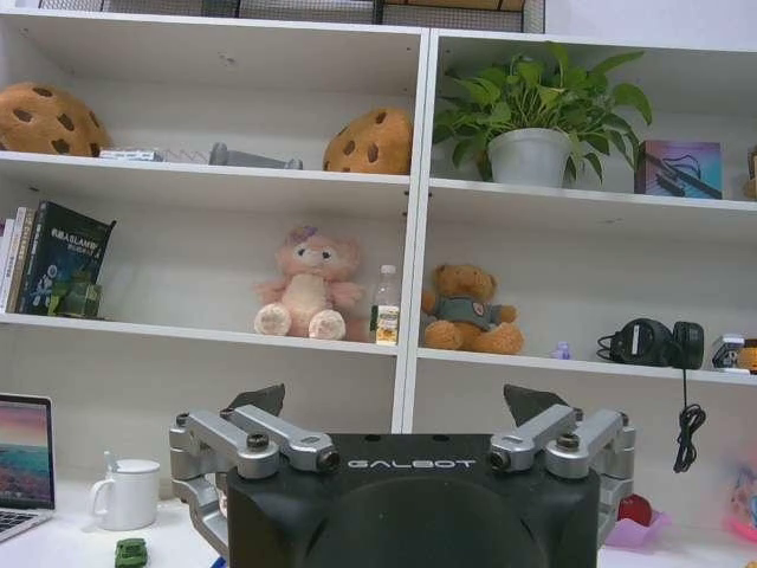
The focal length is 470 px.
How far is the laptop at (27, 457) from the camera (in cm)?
73.7
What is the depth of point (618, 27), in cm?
126.1
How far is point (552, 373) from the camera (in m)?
1.11
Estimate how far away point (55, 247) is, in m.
1.04
